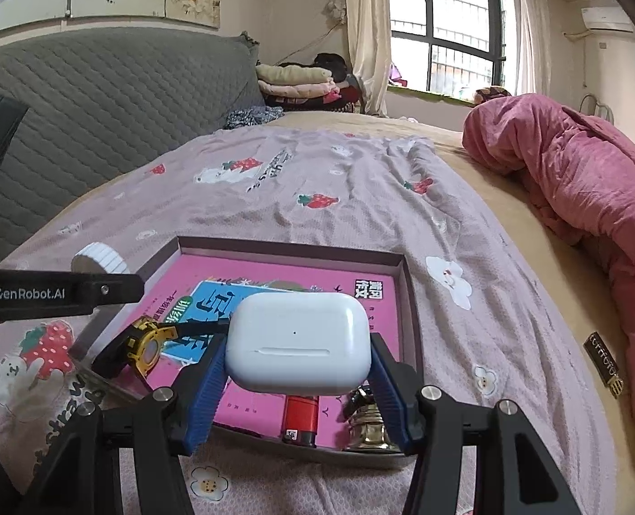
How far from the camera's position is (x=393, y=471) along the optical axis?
0.471 ft

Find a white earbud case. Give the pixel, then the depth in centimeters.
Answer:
(299, 342), 9.9 centimeters

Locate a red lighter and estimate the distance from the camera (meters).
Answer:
[300, 417], 0.169 meters

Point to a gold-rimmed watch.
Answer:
(145, 349)

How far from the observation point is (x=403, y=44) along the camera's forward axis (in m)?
2.49

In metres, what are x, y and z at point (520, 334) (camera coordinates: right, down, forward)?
(0.229, 0.083, 0.240)

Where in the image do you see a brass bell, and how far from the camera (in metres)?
(366, 428), 0.144 metres

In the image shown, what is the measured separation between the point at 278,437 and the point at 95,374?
0.16 meters

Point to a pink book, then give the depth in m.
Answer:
(301, 275), 0.325 m

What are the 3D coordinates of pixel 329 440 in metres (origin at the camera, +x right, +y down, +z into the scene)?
(0.011, 0.128, 0.164)

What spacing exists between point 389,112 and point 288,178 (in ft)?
7.98

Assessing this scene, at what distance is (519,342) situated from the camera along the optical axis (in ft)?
0.76

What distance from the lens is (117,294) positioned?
13.1 centimetres

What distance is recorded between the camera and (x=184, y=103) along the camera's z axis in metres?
0.94

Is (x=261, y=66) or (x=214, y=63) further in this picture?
(x=261, y=66)

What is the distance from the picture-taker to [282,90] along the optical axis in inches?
63.23

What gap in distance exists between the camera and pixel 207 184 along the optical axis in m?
0.56

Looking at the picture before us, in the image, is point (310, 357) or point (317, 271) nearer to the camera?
point (310, 357)

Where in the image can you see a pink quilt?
(572, 178)

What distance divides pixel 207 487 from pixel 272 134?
957 millimetres

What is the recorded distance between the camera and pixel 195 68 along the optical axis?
0.96 meters

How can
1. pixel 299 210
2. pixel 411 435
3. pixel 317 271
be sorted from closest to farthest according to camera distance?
1. pixel 411 435
2. pixel 317 271
3. pixel 299 210

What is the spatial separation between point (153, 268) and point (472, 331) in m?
0.38
